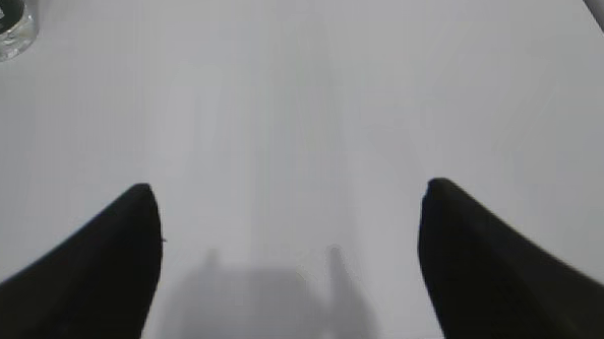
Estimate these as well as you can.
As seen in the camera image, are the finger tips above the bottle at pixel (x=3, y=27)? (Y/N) N.
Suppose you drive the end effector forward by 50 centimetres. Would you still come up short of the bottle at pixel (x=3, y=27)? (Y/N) N
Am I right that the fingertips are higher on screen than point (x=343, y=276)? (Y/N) Y.
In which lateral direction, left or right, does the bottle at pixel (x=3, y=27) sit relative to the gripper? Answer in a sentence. The bottle at pixel (x=3, y=27) lies to the gripper's left.
